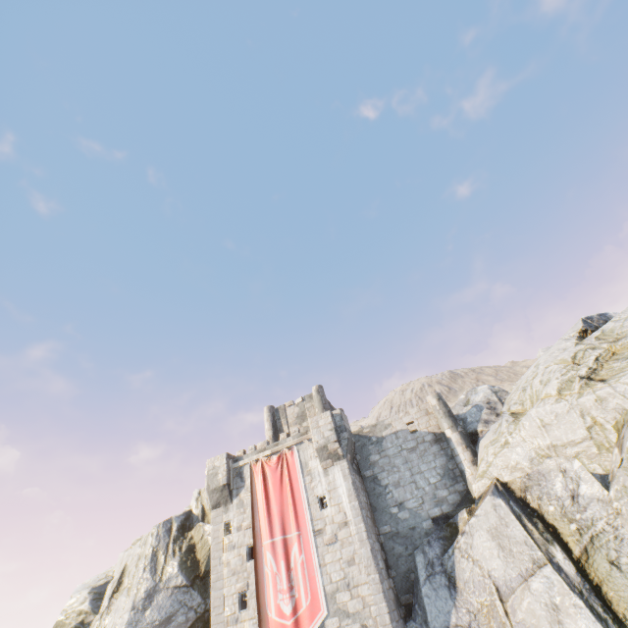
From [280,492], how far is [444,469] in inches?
380

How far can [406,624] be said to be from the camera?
15.3 metres

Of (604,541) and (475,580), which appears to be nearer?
(604,541)

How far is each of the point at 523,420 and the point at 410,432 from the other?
22.7 ft

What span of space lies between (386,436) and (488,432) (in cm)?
602

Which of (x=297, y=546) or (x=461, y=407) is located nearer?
(x=297, y=546)

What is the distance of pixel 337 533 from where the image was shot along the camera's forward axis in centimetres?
1599

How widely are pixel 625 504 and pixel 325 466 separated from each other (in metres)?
12.7

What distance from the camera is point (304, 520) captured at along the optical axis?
55.2 feet

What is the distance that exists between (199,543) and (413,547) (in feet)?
45.0

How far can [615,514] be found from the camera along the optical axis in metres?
11.7

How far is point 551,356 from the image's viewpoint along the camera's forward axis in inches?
715

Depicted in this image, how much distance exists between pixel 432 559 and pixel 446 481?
3.91 m

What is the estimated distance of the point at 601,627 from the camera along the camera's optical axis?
998cm

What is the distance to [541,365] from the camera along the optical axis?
18.1 m

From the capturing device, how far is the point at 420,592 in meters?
15.2

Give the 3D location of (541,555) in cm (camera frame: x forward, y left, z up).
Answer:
(1219, -882, -939)

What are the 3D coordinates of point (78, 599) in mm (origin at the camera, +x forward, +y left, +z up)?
(22828, 17085, -20724)

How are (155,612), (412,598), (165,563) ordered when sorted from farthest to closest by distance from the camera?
(165,563)
(155,612)
(412,598)

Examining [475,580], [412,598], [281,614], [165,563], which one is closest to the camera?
[475,580]

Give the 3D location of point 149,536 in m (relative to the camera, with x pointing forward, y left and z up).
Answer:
(21.80, 11.41, -15.43)

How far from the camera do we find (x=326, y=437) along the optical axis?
18594 millimetres

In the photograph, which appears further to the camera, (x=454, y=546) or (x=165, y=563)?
(x=165, y=563)
